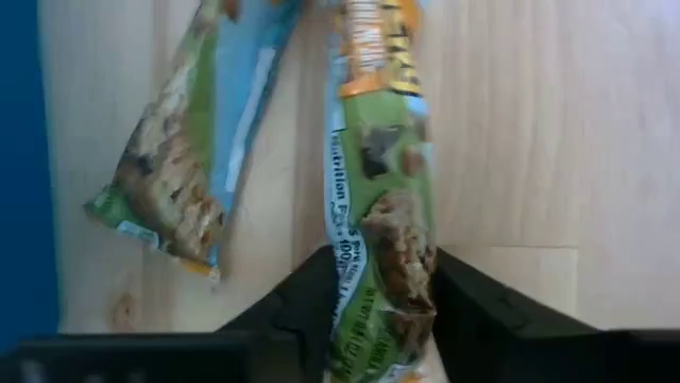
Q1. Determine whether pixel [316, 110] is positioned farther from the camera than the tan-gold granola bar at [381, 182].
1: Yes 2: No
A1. 1

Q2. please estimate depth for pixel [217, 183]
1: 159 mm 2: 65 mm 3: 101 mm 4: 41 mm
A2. 3

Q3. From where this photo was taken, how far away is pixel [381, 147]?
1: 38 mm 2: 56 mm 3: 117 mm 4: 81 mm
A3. 4

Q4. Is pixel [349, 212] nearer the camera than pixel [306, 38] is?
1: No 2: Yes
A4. 2

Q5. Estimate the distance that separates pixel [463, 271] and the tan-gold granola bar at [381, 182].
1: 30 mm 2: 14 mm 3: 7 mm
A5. 1

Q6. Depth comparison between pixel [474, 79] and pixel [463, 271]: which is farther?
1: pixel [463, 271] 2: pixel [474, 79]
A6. 2

